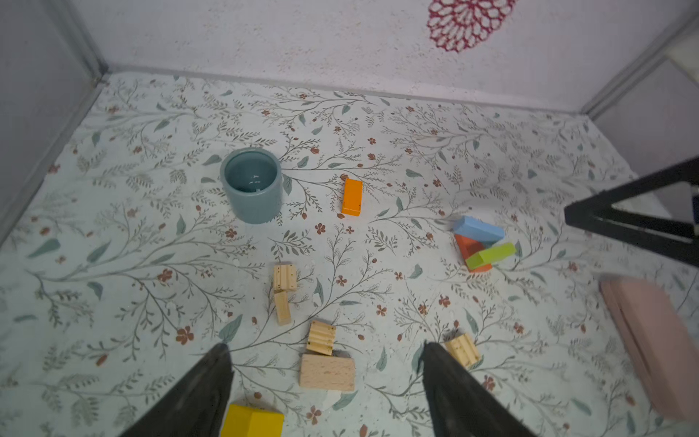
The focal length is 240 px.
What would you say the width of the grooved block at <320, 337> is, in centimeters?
3.1 centimeters
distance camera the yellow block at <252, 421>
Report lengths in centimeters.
22.7 centimeters
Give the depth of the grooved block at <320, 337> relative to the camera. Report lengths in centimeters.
28.2 centimeters
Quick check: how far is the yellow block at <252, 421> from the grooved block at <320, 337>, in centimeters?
9.5 centimeters
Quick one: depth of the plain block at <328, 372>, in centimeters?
26.6 centimeters
